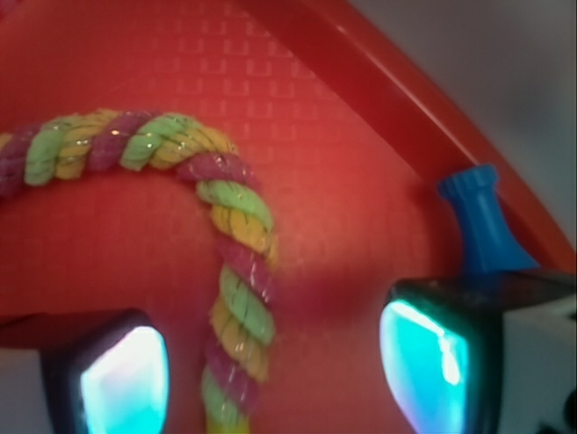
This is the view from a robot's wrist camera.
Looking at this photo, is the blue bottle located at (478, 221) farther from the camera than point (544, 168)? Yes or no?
no
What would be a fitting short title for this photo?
Sparkly Twisted Rope on a Tray
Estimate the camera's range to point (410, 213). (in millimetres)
103mm
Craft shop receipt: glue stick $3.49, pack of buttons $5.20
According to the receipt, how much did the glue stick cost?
The glue stick cost $3.49.
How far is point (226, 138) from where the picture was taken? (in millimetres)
91mm
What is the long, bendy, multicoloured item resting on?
It is resting on a red tray with a textured surface.
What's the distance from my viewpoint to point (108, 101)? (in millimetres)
95mm
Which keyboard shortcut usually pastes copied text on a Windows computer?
Ctrl+V
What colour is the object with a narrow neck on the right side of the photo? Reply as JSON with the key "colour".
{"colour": "blue"}
